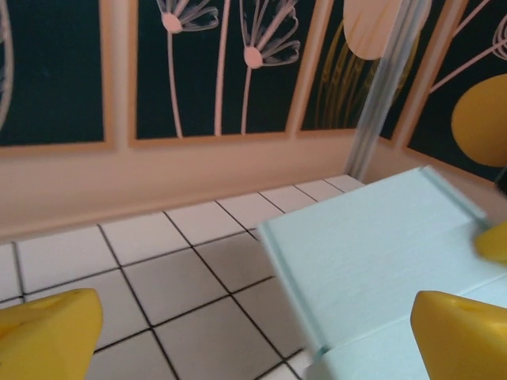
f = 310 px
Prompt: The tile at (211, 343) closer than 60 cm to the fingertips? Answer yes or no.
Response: Yes

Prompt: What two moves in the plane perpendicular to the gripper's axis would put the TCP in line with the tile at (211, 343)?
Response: Left 4.4 cm / down 21.1 cm

